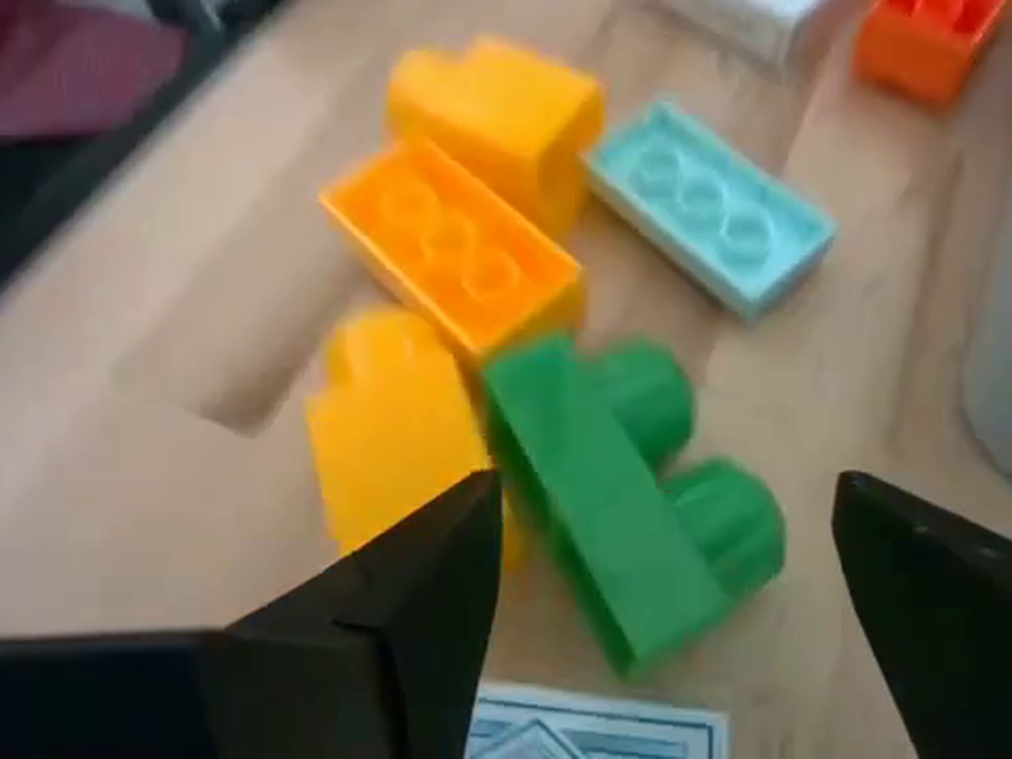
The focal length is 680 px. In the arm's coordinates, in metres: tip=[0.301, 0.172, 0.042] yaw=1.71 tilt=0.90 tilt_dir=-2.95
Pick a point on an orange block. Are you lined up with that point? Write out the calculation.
Orange block: at (448, 243)
Going straight down, the gripper lands at: (673, 521)
Error right in the image ≈ -0.050 m
Error up in the image ≈ 0.069 m
Image right, in the arm's axes = (cos(yaw), sin(yaw)) = (cos(1.71), sin(1.71)) = (-0.139, 0.990)
Image up, in the arm's axes = (-sin(yaw), cos(yaw)) = (-0.990, -0.139)
Move = error right * image right + error up * image up = -0.050 * (-0.139, 0.990) + 0.069 * (-0.990, -0.139) = (-0.061, -0.059) m
New position = tip + move = (0.301, 0.172) + (-0.061, -0.059) = (0.240, 0.113) m
Length of the move = sqrt((-0.061)^2 + (-0.059)^2) = 0.085 m
Lined up (within 0.02 m)? 0.085 >= 0.02, so no
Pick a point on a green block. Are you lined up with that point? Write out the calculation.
Green block: at (637, 507)
Going straight down, the gripper lands at: (673, 521)
Error right in the image ≈ -0.007 m
Error up in the image ≈ 0.002 m
Image right, in the arm's axes = (cos(yaw), sin(yaw)) = (cos(1.71), sin(1.71)) = (-0.139, 0.990)
Image up, in the arm's axes = (-sin(yaw), cos(yaw)) = (-0.990, -0.139)
Move = error right * image right + error up * image up = -0.007 * (-0.139, 0.990) + 0.002 * (-0.990, -0.139) = (-0.001, -0.007) m
New position = tip + move = (0.301, 0.172) + (-0.001, -0.007) = (0.300, 0.165) m
Length of the move = sqrt((-0.001)^2 + (-0.007)^2) = 0.007 m
Lined up (within 0.02 m)? 0.007 < 0.02, so yes
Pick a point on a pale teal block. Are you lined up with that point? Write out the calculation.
Pale teal block: at (707, 201)
Going straight down, the gripper lands at: (673, 521)
Error right in the image ≈ 0.013 m
Error up in the image ≈ 0.090 m
Image right, in the arm's axes = (cos(yaw), sin(yaw)) = (cos(1.71), sin(1.71)) = (-0.139, 0.990)
Image up, in the arm's axes = (-sin(yaw), cos(yaw)) = (-0.990, -0.139)
Move = error right * image right + error up * image up = 0.013 * (-0.139, 0.990) + 0.090 * (-0.990, -0.139) = (-0.091, 0.000) m
New position = tip + move = (0.301, 0.172) + (-0.091, 0.000) = (0.210, 0.172) m
Length of the move = sqrt((-0.091)^2 + 0.000^2) = 0.091 m
Lined up (within 0.02 m)? 0.091 >= 0.02, so no
